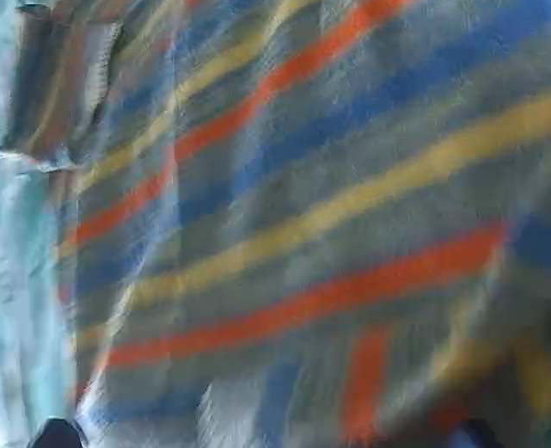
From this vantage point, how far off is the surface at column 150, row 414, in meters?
Around 0.190 m
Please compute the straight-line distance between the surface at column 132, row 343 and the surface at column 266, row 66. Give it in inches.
Around 5.0 in
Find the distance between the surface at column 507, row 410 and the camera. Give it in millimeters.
Around 113 mm
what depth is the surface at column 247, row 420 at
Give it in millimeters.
Around 152 mm
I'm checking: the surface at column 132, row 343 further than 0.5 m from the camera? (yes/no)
No
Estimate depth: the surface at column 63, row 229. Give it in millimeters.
Around 321 mm
